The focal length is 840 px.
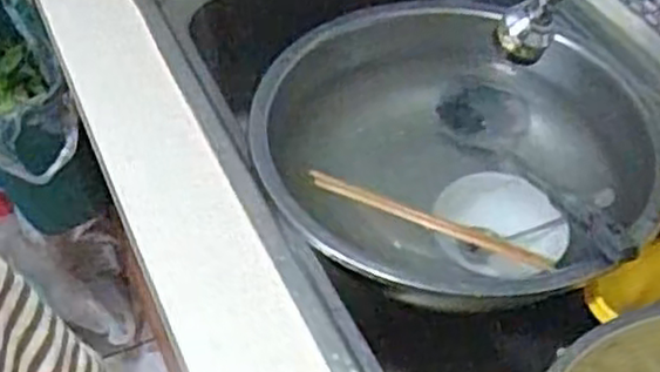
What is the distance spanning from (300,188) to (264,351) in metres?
0.214

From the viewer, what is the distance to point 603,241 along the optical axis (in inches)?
28.48

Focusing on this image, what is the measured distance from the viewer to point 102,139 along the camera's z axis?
0.780 meters

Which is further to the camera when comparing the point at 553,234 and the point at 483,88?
the point at 483,88

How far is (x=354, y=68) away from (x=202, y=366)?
1.394 ft

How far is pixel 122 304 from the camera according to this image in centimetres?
152.9

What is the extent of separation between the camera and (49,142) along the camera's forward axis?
3.451 feet

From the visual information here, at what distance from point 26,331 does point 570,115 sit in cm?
73.9

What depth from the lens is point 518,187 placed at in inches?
32.11

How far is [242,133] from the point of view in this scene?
0.757 metres

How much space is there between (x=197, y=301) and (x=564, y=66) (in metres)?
0.497

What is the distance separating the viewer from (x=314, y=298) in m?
0.650

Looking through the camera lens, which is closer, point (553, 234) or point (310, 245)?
point (310, 245)

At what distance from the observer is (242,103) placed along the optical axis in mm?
784

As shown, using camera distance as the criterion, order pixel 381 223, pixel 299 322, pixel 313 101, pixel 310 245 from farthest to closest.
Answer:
pixel 313 101 → pixel 381 223 → pixel 310 245 → pixel 299 322

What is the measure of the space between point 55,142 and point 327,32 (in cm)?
39.1

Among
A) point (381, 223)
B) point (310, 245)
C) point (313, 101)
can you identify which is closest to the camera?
point (310, 245)

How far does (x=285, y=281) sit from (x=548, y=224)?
28.6cm

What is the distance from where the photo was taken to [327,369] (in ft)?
1.965

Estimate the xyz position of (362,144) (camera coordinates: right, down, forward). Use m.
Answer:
(0.034, -0.042, 0.869)

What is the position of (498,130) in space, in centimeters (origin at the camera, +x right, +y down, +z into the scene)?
(17.8, -5.8, 88.9)

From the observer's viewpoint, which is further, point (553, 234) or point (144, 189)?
point (553, 234)

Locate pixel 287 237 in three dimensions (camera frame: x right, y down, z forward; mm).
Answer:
(-35, 43, 701)
